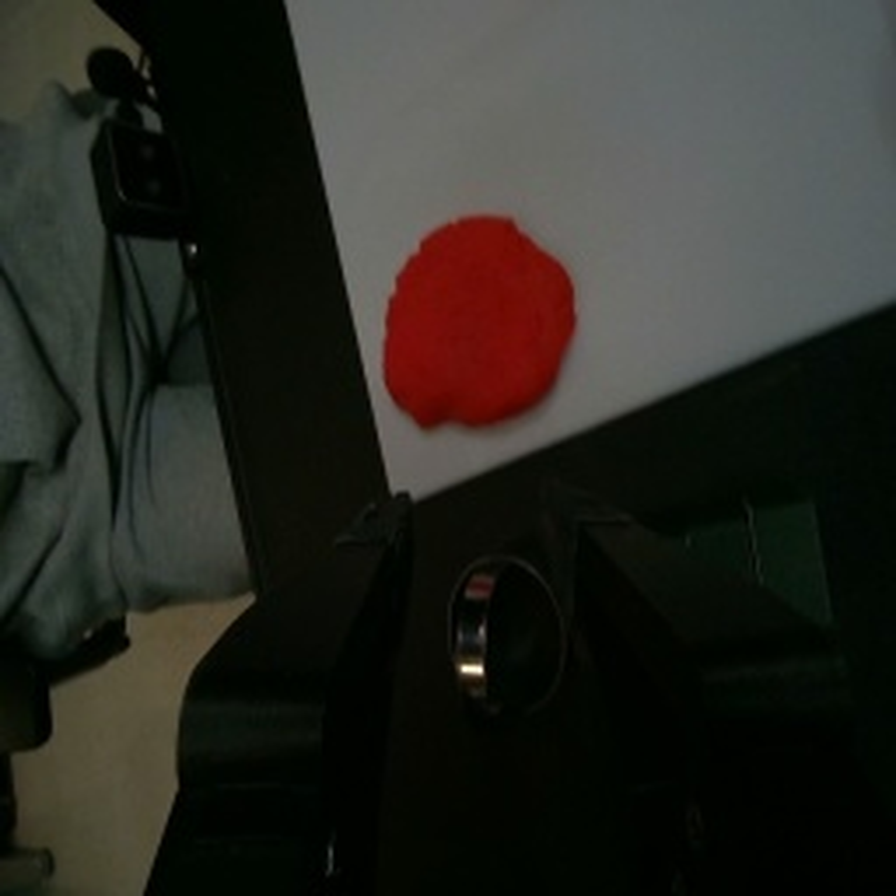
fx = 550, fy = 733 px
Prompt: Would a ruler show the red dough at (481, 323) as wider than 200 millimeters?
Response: No

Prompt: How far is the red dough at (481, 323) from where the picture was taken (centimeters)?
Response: 26.2

